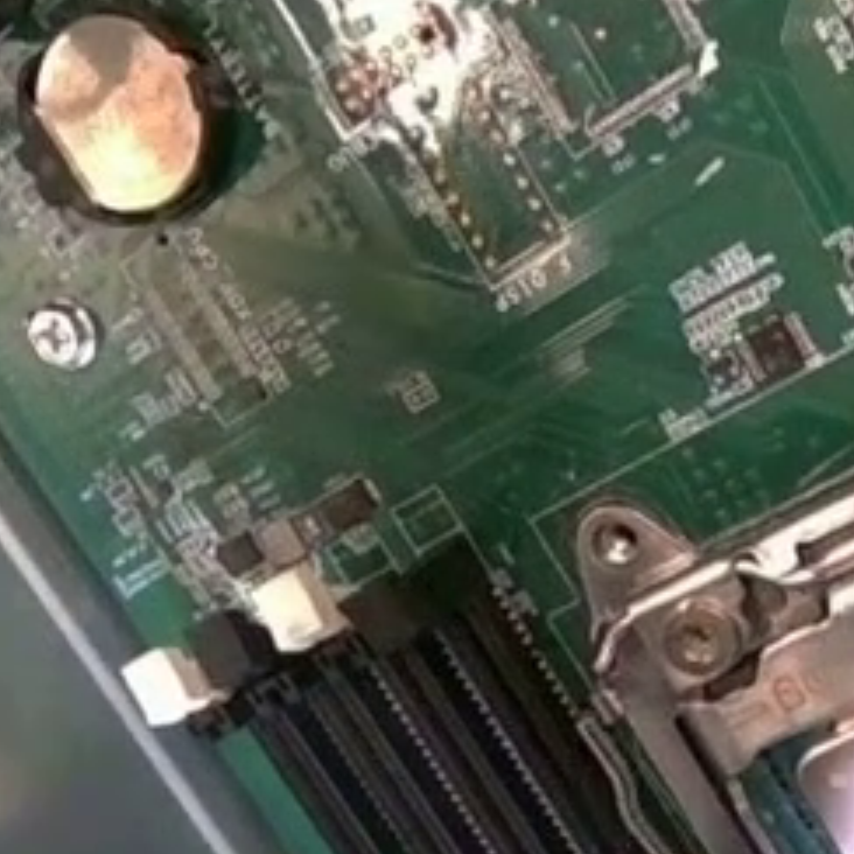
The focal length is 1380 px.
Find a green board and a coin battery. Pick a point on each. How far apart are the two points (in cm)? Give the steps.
Green board: at (558, 302), depth ~ 14.5 cm
Coin battery: at (124, 110), depth ~ 14.3 cm
Gap in the image plane ~ 5.0 cm
Depth gap = 14.5 - 14.3 = 0.2 cm
Distance = sqrt(gap in the image plane**2 + depth gap**2) = sqrt(5.0**2 + 0.2**2) = 5.0 cm
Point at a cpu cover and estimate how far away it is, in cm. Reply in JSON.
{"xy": [736, 708], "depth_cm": 14.9}
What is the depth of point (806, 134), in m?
0.133
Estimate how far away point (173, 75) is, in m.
0.140
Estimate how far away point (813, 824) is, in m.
0.157
